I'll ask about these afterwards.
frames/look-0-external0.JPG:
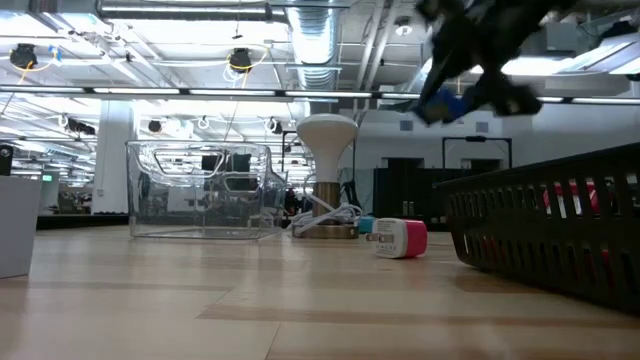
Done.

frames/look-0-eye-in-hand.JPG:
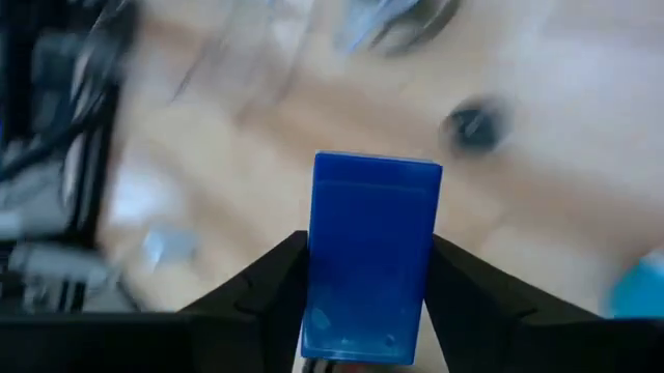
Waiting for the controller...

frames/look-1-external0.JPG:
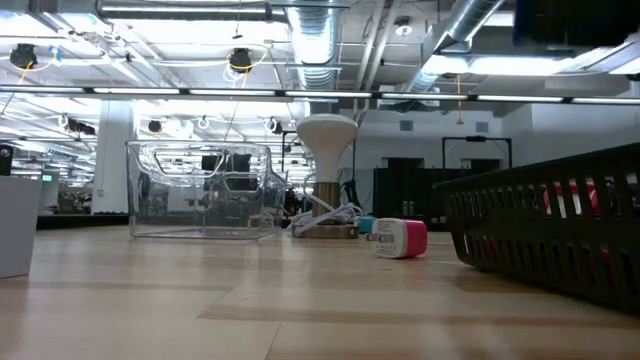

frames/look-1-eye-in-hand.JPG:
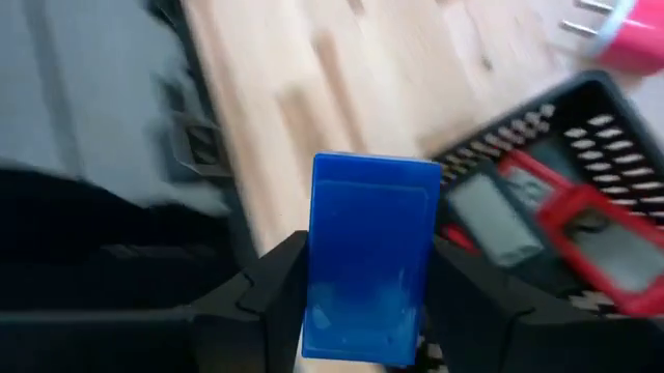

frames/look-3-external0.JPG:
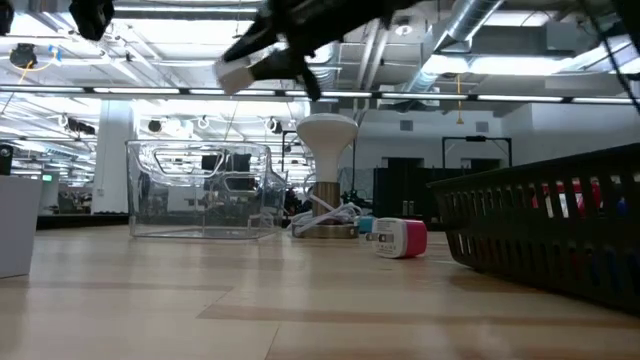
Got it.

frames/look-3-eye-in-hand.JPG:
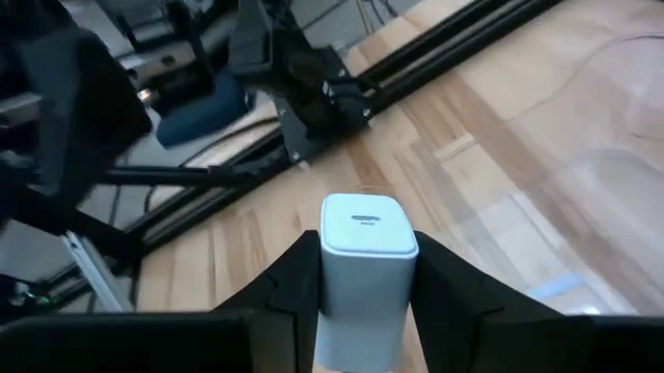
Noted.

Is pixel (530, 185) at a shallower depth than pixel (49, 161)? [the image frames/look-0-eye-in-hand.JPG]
Yes.
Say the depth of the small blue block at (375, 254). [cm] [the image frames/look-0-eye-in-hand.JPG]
9.3 cm.
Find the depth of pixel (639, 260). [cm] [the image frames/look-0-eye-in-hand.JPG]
17.9 cm.
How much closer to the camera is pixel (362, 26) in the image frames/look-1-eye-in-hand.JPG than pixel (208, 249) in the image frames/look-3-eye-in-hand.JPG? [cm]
22.7 cm.
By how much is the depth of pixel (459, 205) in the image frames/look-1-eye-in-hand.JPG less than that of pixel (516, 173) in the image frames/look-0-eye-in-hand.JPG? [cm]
3.3 cm.
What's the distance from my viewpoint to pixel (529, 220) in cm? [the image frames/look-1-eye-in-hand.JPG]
16.7 cm.
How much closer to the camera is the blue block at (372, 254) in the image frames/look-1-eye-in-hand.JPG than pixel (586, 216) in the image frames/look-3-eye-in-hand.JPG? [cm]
17.0 cm.
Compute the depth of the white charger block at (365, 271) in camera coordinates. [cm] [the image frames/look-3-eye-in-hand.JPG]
8.5 cm.
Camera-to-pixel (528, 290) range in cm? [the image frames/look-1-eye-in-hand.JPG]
6.8 cm.
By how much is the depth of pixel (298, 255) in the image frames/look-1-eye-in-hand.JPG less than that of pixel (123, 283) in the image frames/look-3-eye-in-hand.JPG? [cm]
40.0 cm.
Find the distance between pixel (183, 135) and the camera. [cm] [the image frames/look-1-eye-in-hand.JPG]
24.6 cm.
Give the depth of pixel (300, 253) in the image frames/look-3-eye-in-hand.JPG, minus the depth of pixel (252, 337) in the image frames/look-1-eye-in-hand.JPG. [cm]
3.3 cm.
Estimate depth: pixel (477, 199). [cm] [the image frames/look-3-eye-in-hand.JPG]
31.3 cm.
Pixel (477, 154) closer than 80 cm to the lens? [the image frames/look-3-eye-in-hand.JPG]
Yes.
